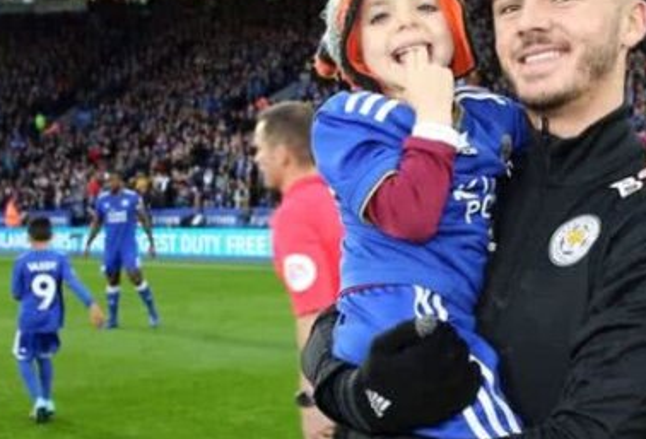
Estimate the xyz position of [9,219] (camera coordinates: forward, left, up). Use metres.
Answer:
(40.27, 9.83, -0.03)

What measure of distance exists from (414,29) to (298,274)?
114 inches

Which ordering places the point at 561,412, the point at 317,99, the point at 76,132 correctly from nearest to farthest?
the point at 561,412
the point at 317,99
the point at 76,132

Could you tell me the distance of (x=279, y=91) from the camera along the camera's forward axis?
44.7 m

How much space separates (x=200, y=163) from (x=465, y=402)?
39571 millimetres

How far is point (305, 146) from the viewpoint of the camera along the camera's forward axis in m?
5.84

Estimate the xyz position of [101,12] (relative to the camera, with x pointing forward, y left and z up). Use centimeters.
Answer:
(5759, 988, 926)

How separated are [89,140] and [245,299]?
2881 centimetres

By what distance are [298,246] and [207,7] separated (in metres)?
48.7

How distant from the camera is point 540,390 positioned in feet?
6.85

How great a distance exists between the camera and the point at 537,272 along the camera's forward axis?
6.96 feet

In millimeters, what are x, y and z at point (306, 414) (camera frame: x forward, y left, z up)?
(4936, 63, -773)

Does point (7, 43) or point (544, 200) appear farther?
point (7, 43)

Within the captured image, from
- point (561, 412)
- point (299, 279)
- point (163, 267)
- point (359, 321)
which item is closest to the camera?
point (561, 412)

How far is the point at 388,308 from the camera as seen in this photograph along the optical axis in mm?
2270

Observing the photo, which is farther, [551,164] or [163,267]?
[163,267]

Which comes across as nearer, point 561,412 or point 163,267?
point 561,412

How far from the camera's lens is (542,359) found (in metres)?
2.08

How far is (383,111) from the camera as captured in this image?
2.44 metres

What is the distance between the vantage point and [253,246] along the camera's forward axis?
105ft

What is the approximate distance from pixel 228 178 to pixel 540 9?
37188 millimetres

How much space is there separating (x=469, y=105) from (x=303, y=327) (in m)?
3.17

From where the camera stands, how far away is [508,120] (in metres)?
2.45
